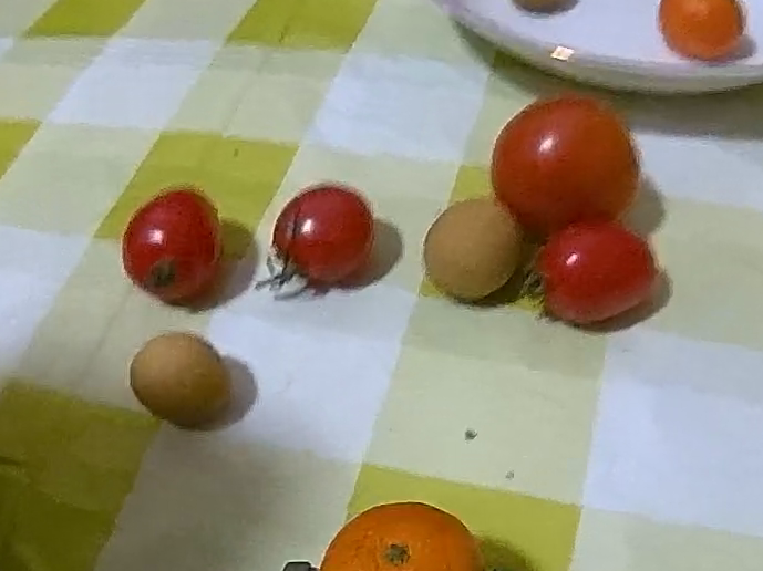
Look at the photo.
Input: If you index the photo as a matrix with rows counted from the top, does the tan round fruit at (177,372) sit in a later row than the large red tomato at (565,157)?
1. no 2. yes
Output: 2
Input: Would nudging the large red tomato at (565,157) rightward in the camera's view give it more room from the tan round fruit at (177,372)?
1. no 2. yes
Output: 2
Input: If you average the pixel positions of the large red tomato at (565,157) and the tan round fruit at (177,372), is the result to the left or right of the large red tomato at (565,157)?
1. left 2. right
Output: 1
